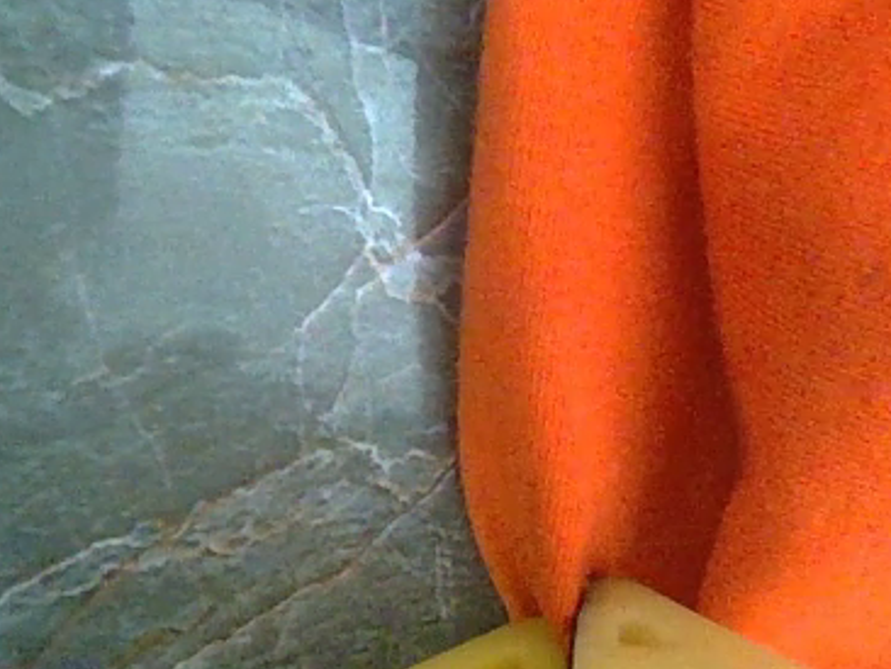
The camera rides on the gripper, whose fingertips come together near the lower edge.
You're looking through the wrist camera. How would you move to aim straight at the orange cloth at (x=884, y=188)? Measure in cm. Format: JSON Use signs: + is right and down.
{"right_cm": 2.8, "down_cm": -4.3}

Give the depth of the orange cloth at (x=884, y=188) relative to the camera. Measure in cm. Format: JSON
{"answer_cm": 8.5}

